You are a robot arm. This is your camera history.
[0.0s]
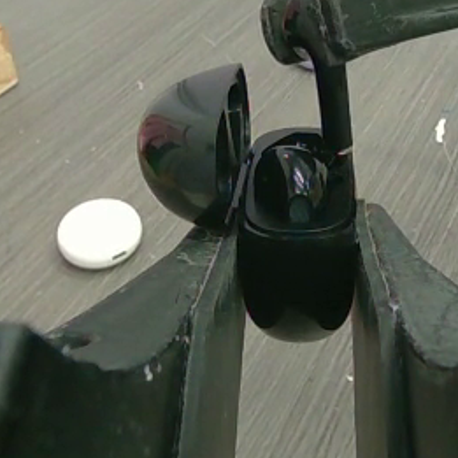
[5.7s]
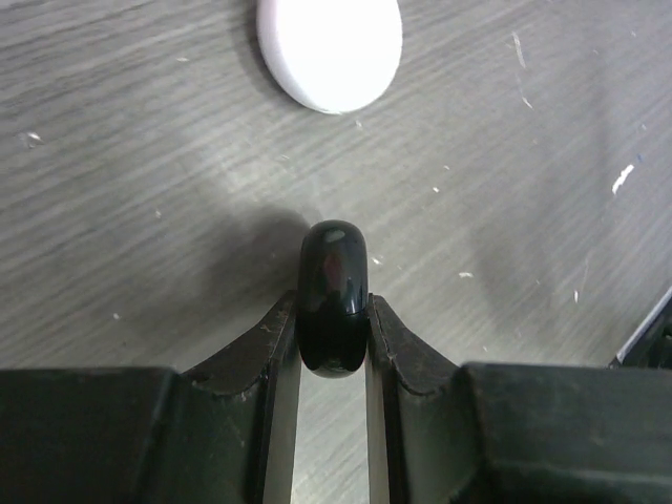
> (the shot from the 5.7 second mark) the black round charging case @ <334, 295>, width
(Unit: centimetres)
Around 2.0 cm, I'd say.
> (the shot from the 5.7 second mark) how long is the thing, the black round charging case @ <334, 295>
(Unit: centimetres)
Roughly 4.5 cm.
